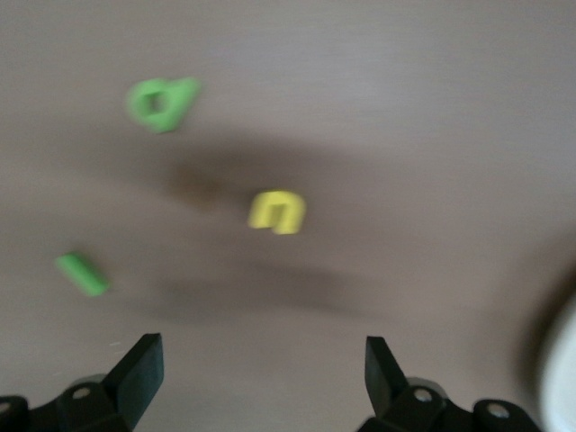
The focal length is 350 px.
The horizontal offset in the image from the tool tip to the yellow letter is 0.5cm right.
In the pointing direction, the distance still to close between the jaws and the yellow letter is 5.2cm.
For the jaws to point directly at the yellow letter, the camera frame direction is up.
